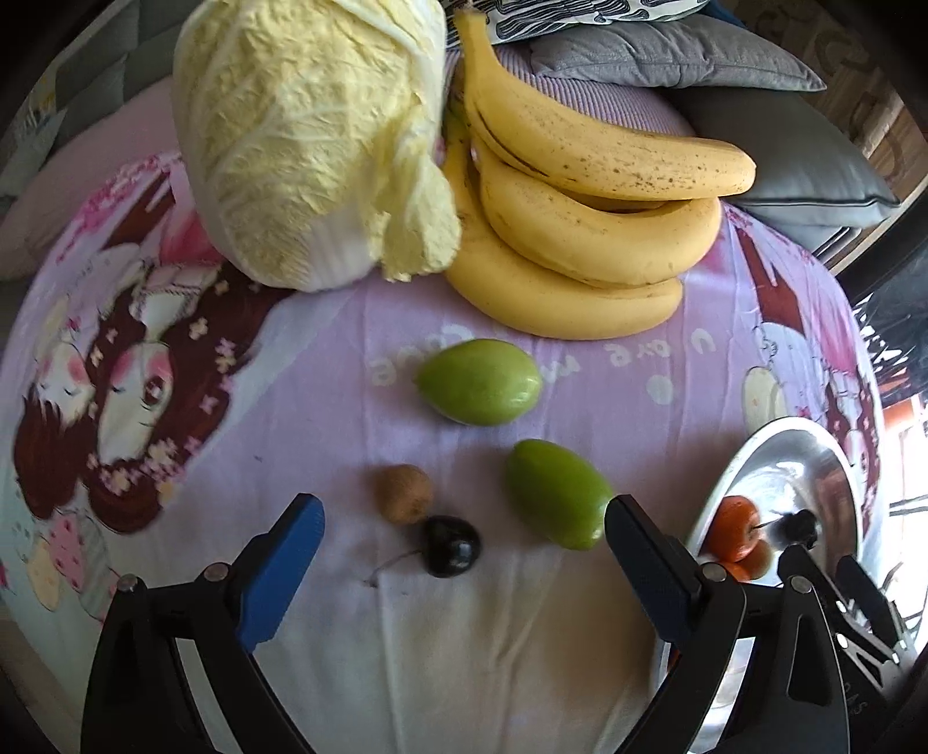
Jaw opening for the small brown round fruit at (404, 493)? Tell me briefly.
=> 2.4 centimeters or so.
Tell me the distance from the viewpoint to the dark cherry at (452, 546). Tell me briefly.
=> Estimated at 13.6 centimeters.
